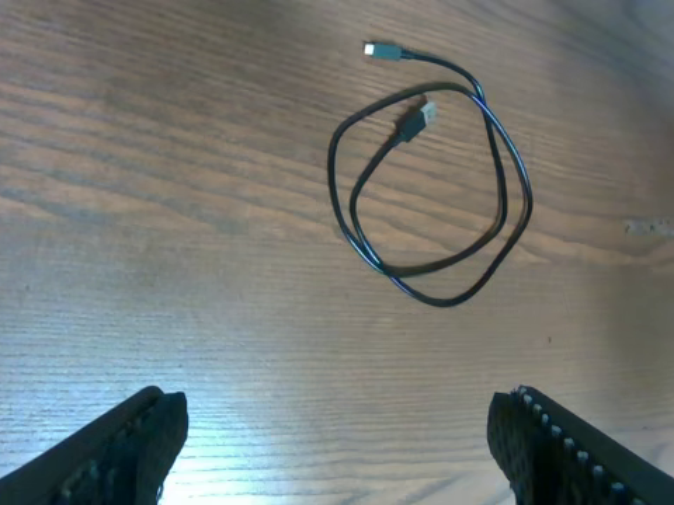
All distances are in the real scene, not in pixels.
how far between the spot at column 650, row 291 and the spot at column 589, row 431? roughly 482mm
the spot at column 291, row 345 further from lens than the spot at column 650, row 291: no
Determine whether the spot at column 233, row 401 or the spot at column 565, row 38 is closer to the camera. the spot at column 233, row 401
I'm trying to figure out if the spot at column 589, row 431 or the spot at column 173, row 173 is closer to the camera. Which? the spot at column 589, row 431
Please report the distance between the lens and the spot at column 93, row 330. roughly 263mm
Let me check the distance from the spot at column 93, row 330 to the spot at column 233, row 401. roughly 96mm
